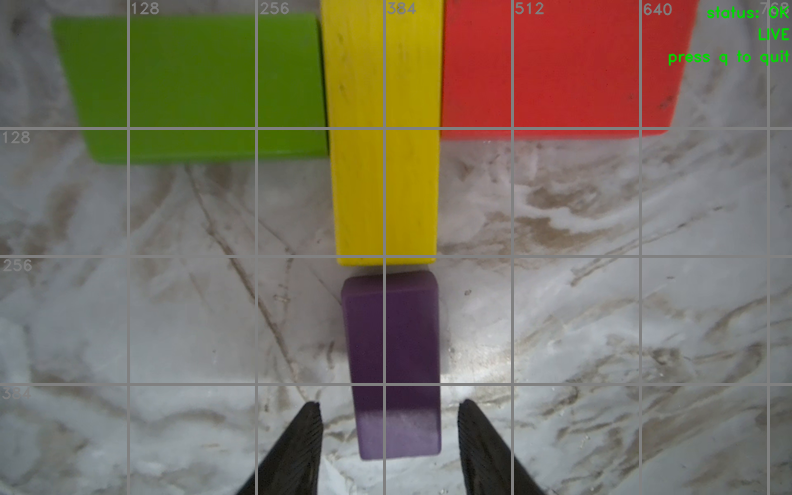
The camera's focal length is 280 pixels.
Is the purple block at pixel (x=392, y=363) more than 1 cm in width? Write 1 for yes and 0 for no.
1
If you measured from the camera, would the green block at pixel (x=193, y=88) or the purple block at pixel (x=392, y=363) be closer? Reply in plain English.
Between the purple block at pixel (x=392, y=363) and the green block at pixel (x=193, y=88), the nearer to the camera turns out to be the green block.
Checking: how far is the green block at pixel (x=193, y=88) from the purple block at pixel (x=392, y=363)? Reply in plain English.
The distance from the green block at pixel (x=193, y=88) to the purple block at pixel (x=392, y=363) is 8.8 cm.
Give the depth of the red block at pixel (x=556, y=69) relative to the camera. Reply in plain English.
The red block at pixel (x=556, y=69) appears at a camera distance of 6.8 cm.
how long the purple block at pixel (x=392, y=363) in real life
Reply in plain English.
Taking its longest dimension, the purple block at pixel (x=392, y=363) measures about 6.2 cm.
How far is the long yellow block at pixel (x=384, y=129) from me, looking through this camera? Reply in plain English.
The range from the camera to the long yellow block at pixel (x=384, y=129) is 7.0 cm.
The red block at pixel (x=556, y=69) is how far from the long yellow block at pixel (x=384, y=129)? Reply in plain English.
Straight-line distance, the long yellow block at pixel (x=384, y=129) to the red block at pixel (x=556, y=69): 4.4 cm.
